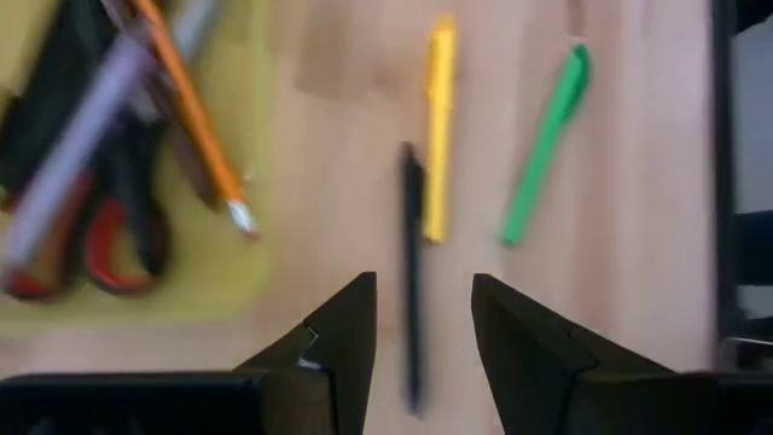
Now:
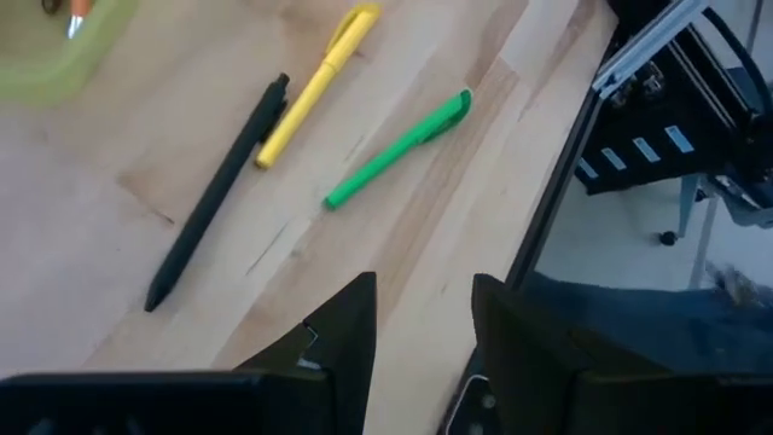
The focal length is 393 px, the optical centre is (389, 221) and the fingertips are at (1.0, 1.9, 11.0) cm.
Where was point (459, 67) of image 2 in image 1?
[556, 23]
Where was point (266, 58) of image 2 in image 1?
[382, 136]
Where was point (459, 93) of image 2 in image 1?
[573, 52]
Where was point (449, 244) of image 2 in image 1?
[636, 214]
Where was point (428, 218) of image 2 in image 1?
[603, 200]
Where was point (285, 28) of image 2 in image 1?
[383, 95]
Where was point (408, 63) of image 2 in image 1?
[507, 52]
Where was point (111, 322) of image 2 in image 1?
out of view
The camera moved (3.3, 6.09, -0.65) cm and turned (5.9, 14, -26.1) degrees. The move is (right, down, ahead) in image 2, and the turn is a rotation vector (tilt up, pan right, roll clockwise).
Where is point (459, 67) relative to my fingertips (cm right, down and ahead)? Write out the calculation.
Match in image 1: (556, 23)
Lens distortion: small
Corrected for the turn = (556, 23) rotated by (-5.9, -14, 26.1) degrees = (502, 146)
Disparity in y = 146 - 67 = 79 px
Pixels from centre = 146 - 221 = -75 px
Depth = (focal length * move down - pixels from centre * move ahead) / disparity = (393 * 6.09 - (-75) * (-0.65)) / 79 = (2393.37 - 48.75) / 79 = 2344.62 / 79 = 29.7 cm
Right of the camera ≈ 5.3 cm
Down from the camera ≈ -11.8 cm
From the fingertips = (right, down, depth) - fingertips = (5.3, -11.8, 29.7) - (1.0, 1.9, 11.0) = (4.3, -13.7, 18.7) cm
Between the fingers? no
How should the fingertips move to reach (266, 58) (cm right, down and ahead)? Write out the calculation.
Match in image 1: (382, 136)
Lens distortion: small
Corrected for the turn = (382, 136) rotated by (-5.9, -14, 26.1) degrees = (318, 159)
Disparity in y = 159 - 58 = 101 px
Pixels from centre = 159 - 221 = -62 px
Depth = (focal length * move down - pixels from centre * move ahead) / disparity = (393 * 6.09 - (-62) * (-0.65)) / 101 = (2393.37 - 40.3) / 101 = 2353.07 / 101 = 23.3 cm
Right of the camera ≈ -7.4 cm
Down from the camera ≈ -9.8 cm
From the fingertips = (right, down, depth) - fingertips = (-7.4, -9.8, 23.3) - (1.0, 1.9, 11.0) = (-8.4, -11.7, 12.3) cm
Between the fingers? no
